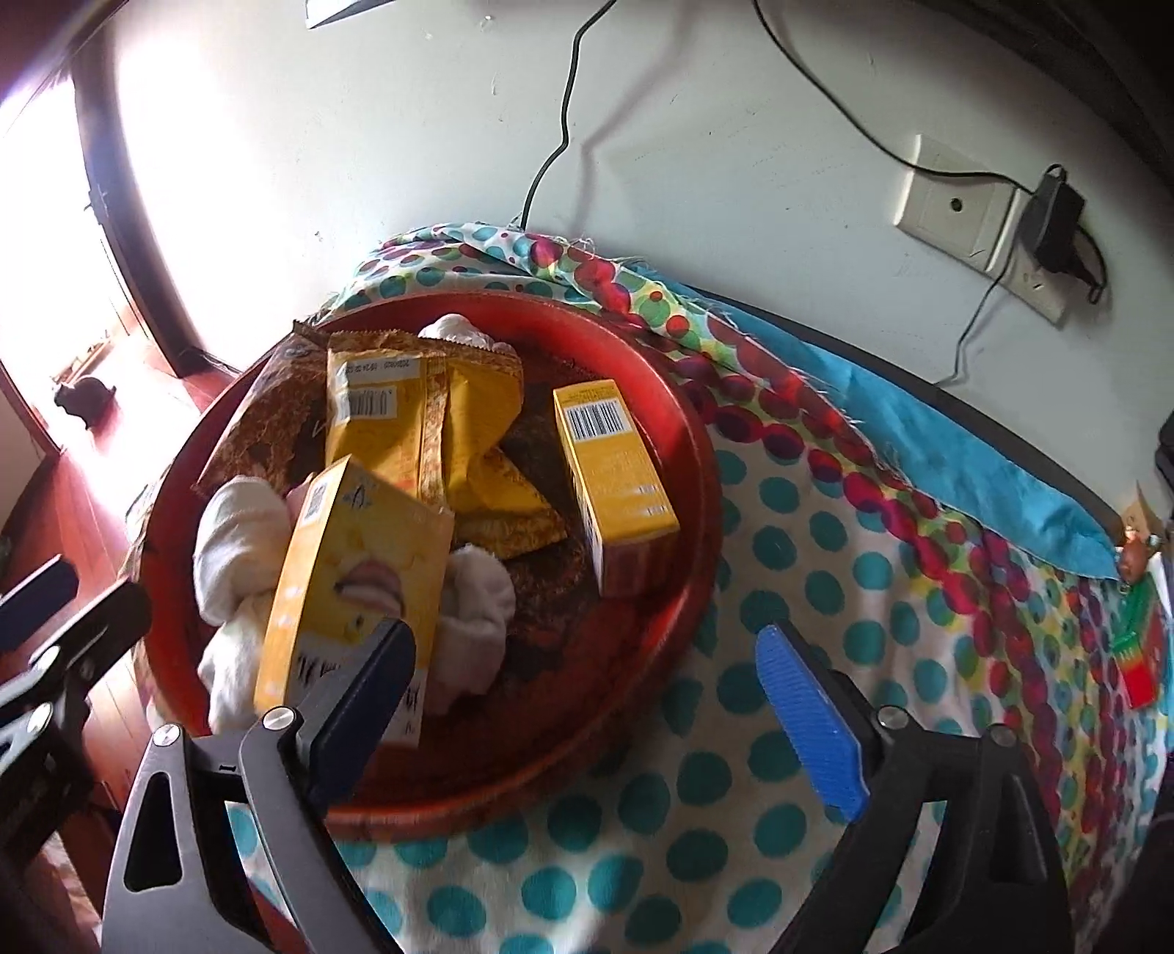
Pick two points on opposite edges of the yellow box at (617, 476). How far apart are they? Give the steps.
Real span: about 9.6 cm
Opposite edges: (593, 380), (646, 586)
Span in pixels = sqrt((646 - 593)^2 + (586 - 380)^2) = 213 px
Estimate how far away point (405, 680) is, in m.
0.09
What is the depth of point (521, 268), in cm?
35.3
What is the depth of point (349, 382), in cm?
20.1
